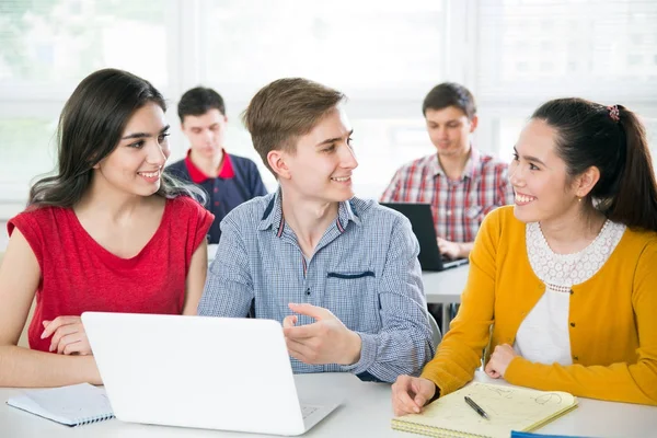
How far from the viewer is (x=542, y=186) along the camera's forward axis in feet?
7.07

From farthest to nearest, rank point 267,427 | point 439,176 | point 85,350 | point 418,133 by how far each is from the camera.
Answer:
point 418,133
point 439,176
point 85,350
point 267,427

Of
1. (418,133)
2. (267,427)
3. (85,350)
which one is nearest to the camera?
(267,427)

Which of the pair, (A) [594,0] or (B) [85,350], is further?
(A) [594,0]

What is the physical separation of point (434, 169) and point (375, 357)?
265cm

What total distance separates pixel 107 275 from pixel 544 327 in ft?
3.60

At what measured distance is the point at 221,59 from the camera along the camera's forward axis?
5520 mm

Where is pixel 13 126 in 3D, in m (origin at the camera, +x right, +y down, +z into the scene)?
(-1.93, -0.57, 5.58)

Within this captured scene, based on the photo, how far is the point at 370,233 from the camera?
2189 millimetres

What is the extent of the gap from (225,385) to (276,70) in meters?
4.06

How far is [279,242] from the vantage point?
2.22 m

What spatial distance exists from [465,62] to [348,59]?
2.27 feet

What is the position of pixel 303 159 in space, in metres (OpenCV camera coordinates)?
(-0.06, -0.14, 2.18)

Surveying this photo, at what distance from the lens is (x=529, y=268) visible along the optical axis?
7.20 ft

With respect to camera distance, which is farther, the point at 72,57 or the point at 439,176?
the point at 72,57

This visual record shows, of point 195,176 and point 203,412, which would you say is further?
point 195,176

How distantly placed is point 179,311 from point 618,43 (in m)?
3.65

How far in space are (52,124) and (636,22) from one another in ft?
11.5

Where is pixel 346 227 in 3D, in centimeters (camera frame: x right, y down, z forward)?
(4, 2, 220)

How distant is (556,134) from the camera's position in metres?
2.16

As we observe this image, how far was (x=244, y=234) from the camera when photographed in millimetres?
2227

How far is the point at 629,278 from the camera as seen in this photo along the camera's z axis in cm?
209

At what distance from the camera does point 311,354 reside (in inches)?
68.8
